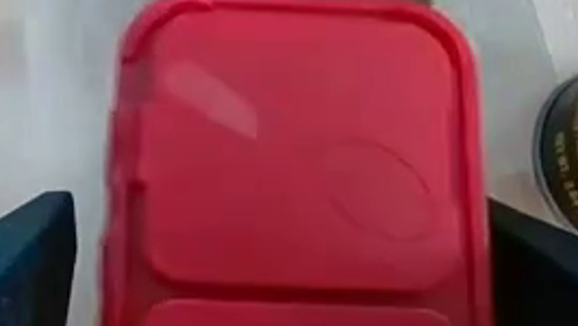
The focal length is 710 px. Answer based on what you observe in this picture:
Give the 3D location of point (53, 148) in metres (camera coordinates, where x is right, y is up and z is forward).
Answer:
(-0.056, 0.003, 0.162)

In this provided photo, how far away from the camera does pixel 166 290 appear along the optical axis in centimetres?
7.9

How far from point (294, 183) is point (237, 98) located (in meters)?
0.012

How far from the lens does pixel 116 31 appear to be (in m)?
0.170

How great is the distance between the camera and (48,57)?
166 millimetres

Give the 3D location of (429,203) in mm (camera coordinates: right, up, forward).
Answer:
(16, -4, 84)

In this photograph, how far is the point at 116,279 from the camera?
80 millimetres

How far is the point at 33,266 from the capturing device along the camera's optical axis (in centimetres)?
8.4

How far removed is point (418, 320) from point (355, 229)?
12 mm

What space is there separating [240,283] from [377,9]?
38 mm

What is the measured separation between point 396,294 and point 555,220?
107 mm

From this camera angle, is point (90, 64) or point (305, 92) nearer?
point (305, 92)

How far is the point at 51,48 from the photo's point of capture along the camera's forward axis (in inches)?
6.56

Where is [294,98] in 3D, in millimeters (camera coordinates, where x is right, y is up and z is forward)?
(0, 8, 85)

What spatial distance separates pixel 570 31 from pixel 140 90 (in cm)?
14.0

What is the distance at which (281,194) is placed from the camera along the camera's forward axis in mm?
82

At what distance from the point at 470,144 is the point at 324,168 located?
18mm

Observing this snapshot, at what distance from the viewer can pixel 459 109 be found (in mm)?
88

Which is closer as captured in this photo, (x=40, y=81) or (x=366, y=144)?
(x=366, y=144)

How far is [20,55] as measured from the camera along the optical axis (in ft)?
0.542

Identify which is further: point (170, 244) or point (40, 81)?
point (40, 81)
